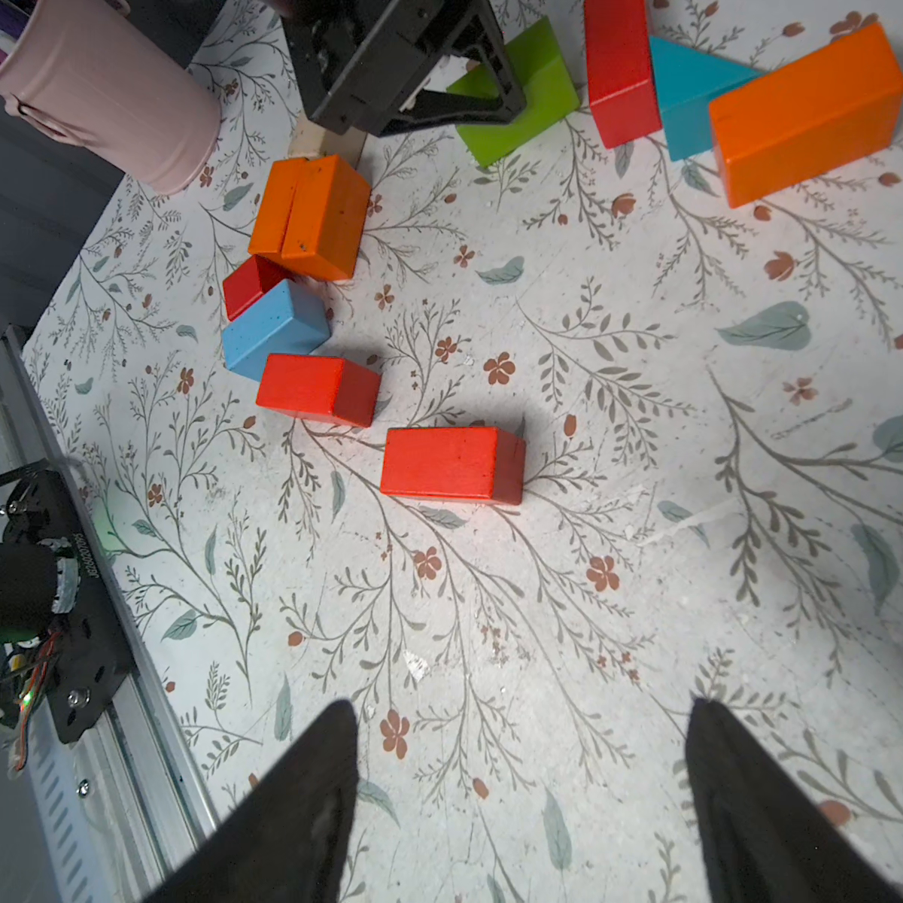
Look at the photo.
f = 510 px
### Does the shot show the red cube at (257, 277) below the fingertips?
no

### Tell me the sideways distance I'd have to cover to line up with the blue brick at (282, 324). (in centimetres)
left: 14.0 centimetres

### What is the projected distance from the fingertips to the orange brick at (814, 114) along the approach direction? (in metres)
about 0.151 metres

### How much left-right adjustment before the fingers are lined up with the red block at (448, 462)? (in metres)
left: 0.036 metres

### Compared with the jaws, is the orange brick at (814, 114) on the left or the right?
right

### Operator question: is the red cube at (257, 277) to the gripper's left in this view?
yes

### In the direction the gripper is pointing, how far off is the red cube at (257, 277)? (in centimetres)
about 24.6 centimetres

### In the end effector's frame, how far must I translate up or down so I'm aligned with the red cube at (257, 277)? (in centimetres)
up: 3.5 centimetres

